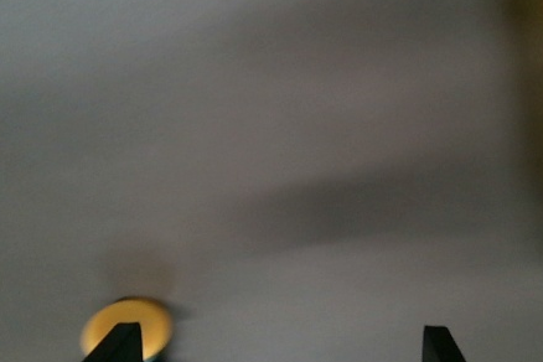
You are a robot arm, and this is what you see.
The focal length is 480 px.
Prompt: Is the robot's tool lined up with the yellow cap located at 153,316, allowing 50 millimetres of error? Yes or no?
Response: No.

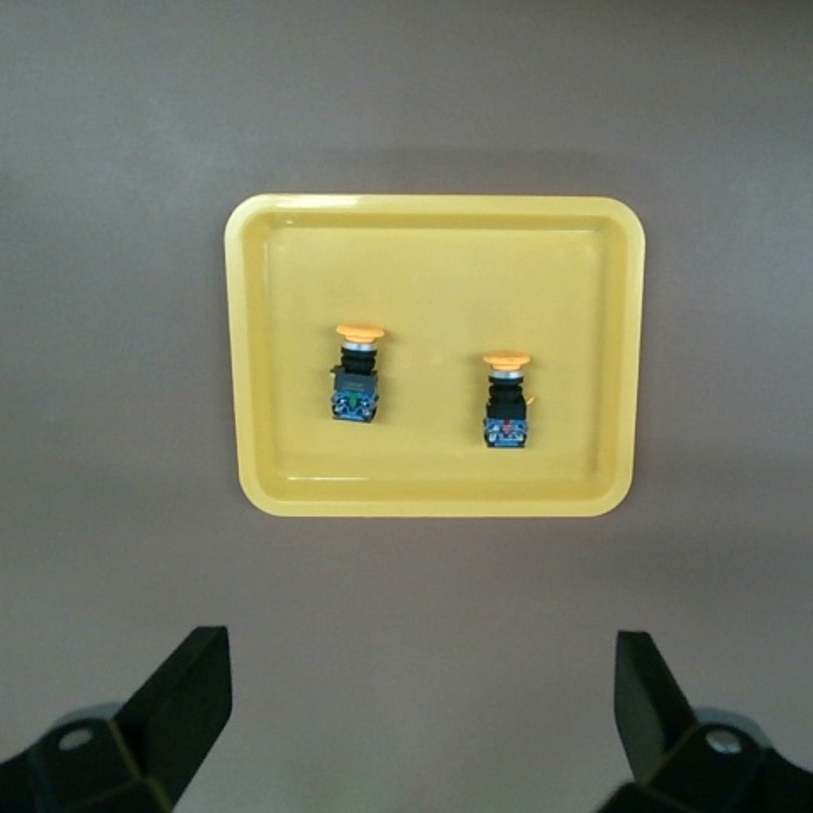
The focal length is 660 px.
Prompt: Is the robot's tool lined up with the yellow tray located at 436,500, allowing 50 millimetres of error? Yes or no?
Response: No.

